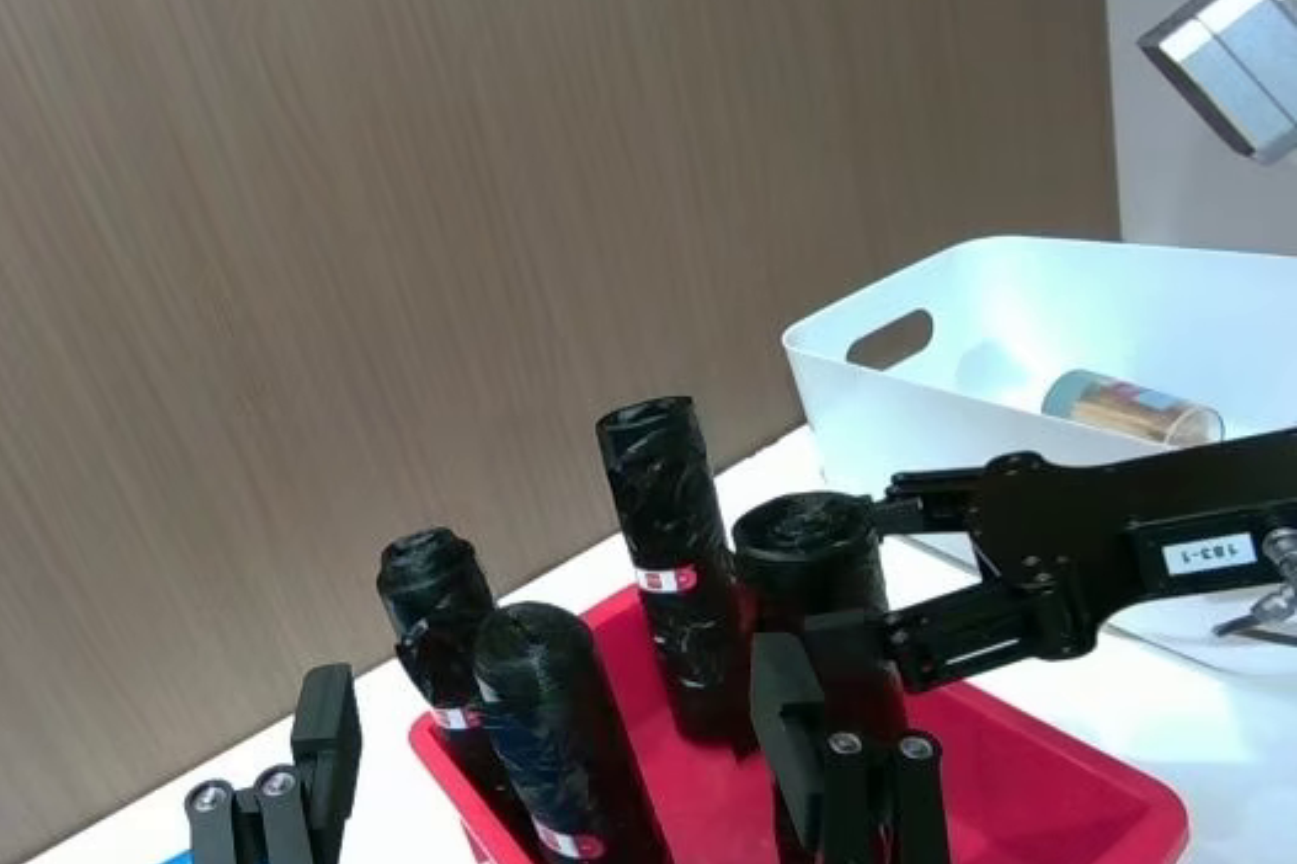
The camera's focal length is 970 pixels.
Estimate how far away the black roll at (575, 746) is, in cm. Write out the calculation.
Actual size ≈ 4.1 cm
Edges: (508, 770), (624, 729)
Apparent size = sqrt((624 - 508)^2 + (770 - 729)^2) = 123 px
Distance = focal length * actual size / apparent size = 970 * 4.1 / 123 = 32.3 cm
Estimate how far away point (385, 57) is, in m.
0.546
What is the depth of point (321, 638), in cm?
59.4
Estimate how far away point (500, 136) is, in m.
0.586
